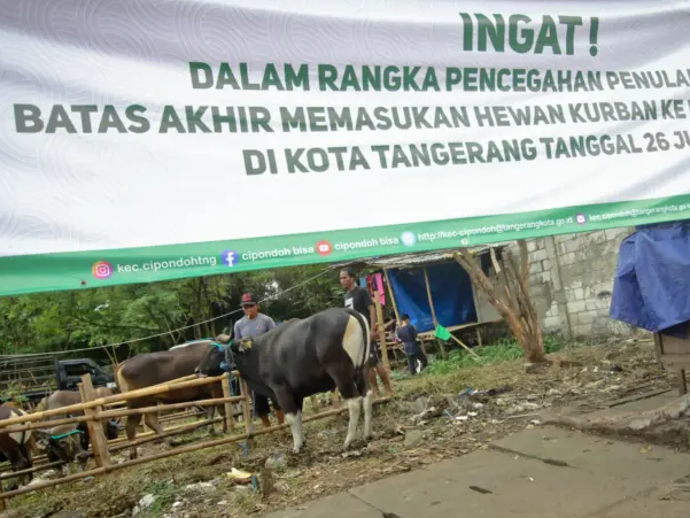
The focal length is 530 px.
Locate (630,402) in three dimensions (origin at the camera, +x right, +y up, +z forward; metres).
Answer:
(3.13, -1.57, 5.61)

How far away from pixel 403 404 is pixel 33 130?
19.7 feet

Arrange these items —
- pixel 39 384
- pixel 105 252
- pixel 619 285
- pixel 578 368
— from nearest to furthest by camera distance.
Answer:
pixel 105 252
pixel 619 285
pixel 578 368
pixel 39 384

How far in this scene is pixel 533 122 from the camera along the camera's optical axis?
2553mm

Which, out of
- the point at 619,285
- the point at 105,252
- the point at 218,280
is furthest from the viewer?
the point at 218,280

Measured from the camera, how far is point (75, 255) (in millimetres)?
1882

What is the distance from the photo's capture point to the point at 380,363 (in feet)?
24.9

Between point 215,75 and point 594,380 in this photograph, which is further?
point 594,380

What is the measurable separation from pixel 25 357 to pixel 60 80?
60.5 ft

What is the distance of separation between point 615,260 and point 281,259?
1004 cm

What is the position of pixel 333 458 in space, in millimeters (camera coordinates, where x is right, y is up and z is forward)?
(-108, -1949, 5170)

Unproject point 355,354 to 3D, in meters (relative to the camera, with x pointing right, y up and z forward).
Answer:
(0.11, -0.98, 5.48)

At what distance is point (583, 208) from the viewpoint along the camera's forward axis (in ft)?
8.20

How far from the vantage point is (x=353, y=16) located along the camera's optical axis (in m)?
2.38

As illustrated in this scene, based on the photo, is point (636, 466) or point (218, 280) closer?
point (636, 466)

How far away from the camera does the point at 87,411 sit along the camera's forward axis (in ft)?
23.4

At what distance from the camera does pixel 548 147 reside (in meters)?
2.54

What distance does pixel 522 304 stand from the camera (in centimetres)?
959

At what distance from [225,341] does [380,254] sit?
4725 mm

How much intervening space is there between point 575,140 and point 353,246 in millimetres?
1300

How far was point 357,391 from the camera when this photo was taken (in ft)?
18.3

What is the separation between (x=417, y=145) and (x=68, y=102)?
1.37 metres

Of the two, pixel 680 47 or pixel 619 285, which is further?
pixel 619 285
